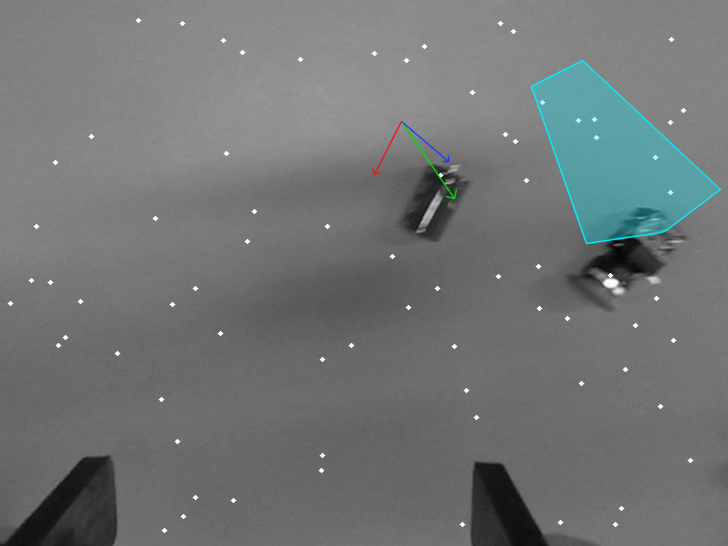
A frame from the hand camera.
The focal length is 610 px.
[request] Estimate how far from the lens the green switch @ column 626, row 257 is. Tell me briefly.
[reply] Its depth is about 45.7 cm.
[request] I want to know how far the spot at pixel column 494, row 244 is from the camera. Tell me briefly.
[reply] About 47.5 cm.
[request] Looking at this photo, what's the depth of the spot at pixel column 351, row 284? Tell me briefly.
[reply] The depth is 47.9 cm.
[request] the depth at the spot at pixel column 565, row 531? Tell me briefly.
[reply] Roughly 53.6 cm from the viewpoint.
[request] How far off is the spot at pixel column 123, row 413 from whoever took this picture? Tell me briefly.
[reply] 50.0 cm.
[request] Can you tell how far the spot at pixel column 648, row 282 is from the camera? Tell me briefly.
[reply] 48.6 cm or so.
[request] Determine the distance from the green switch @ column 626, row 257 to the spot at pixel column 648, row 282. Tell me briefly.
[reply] Approximately 4.5 cm.
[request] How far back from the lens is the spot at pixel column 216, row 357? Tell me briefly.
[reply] I'd estimate 49.1 cm.
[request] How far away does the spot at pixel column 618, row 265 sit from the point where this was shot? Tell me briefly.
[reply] Somewhere near 46.0 cm.
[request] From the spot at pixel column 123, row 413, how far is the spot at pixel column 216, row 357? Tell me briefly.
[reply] Estimated: 9.3 cm.
